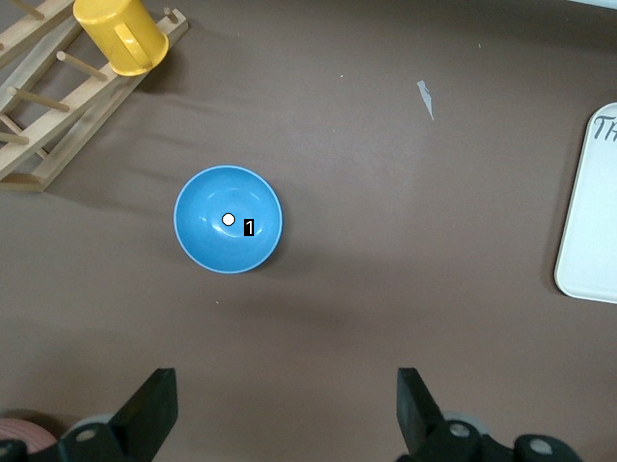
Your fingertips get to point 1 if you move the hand 0.10 m to the left, 0.05 m up and 0.34 m forward.
